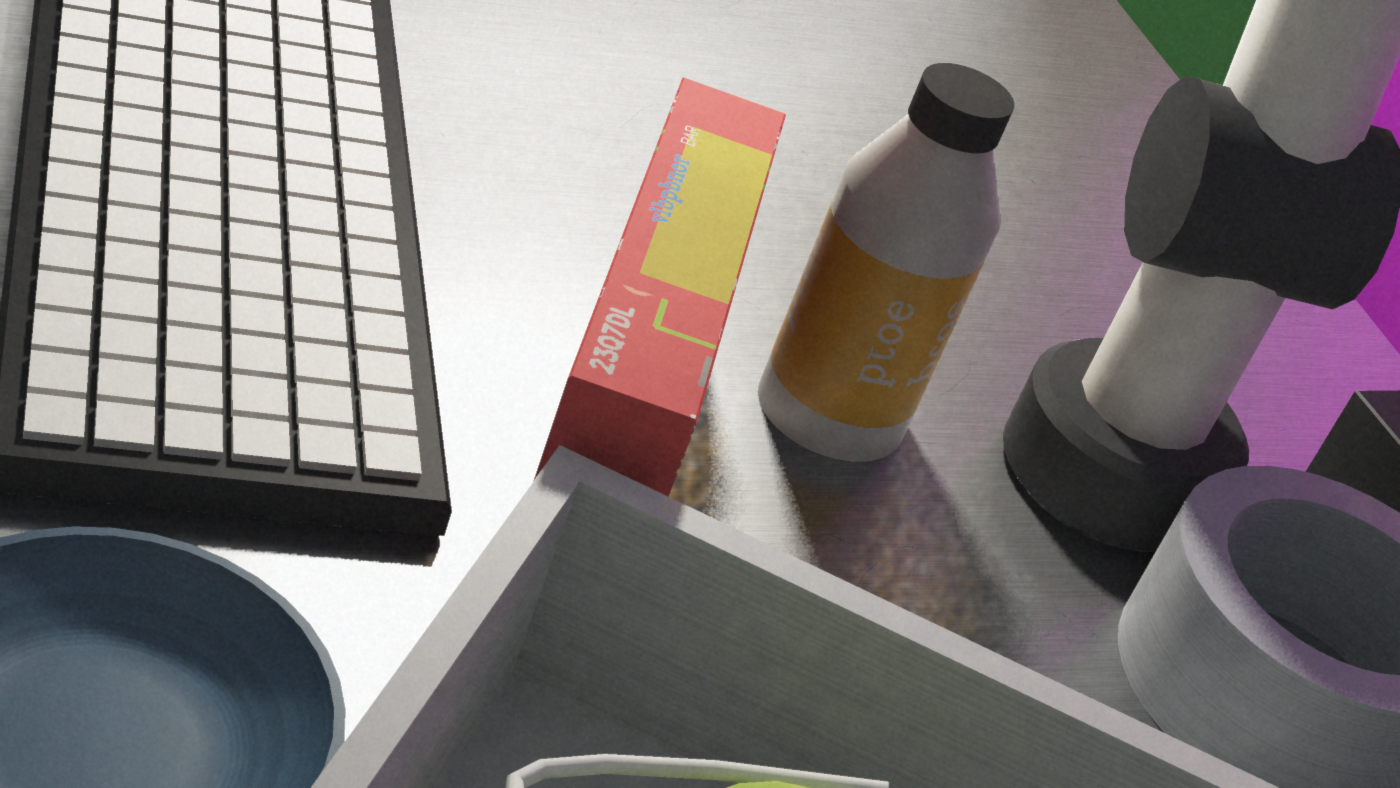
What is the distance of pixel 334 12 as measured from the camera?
0.828 metres

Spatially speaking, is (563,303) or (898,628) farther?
(563,303)

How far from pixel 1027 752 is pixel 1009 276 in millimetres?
324

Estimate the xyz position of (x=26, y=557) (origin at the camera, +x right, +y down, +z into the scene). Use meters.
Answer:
(-0.173, 0.042, 0.572)

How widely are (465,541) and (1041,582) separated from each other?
0.191 meters

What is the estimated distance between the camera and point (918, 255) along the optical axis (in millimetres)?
686

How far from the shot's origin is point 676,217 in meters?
0.647

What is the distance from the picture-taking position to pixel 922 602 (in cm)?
69.2

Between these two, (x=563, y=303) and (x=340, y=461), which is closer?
(x=340, y=461)

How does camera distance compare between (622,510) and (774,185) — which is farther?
(774,185)

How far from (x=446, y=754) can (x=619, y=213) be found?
0.973 ft

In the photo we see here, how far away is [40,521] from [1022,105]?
0.512m

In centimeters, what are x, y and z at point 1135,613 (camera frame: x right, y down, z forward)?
(13.7, 6.9, 69.7)

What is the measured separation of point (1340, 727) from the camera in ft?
2.118

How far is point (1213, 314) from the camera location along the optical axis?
2.300 ft

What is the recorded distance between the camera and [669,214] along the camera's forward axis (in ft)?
2.122

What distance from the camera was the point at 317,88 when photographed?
0.785 m
